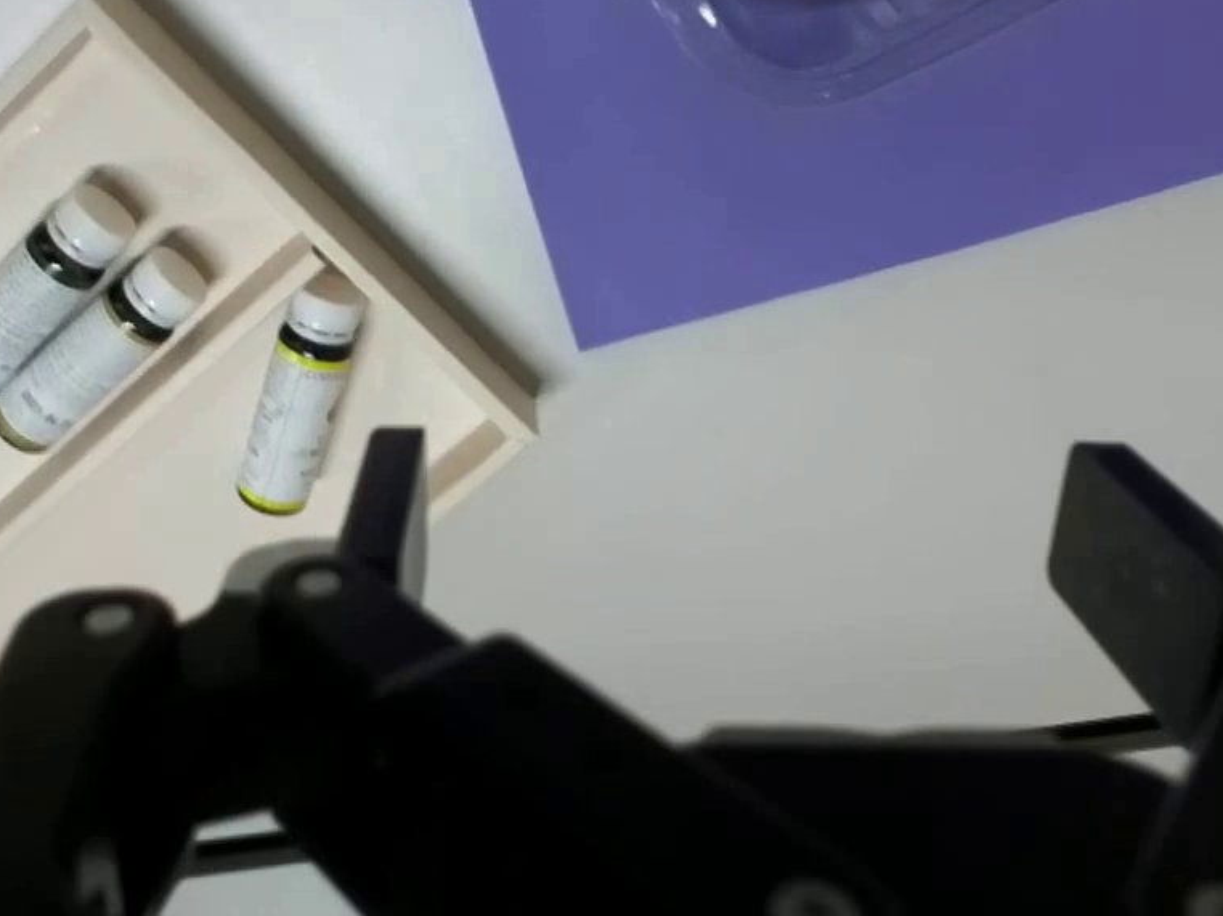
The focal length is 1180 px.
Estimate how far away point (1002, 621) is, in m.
0.44
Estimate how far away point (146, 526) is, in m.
0.40
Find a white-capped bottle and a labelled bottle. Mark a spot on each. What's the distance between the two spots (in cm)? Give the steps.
White-capped bottle: at (105, 344), depth ≈ 35.6 cm
Labelled bottle: at (40, 284), depth ≈ 34.8 cm
Gap in the image plane ≈ 2.4 cm
Depth gap = 35.6 - 34.8 = 0.8 cm
Distance = √(gap in the image plane² + depth gap²) = √(2.4² + 0.8²) = 2.5 cm
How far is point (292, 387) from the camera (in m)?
0.36
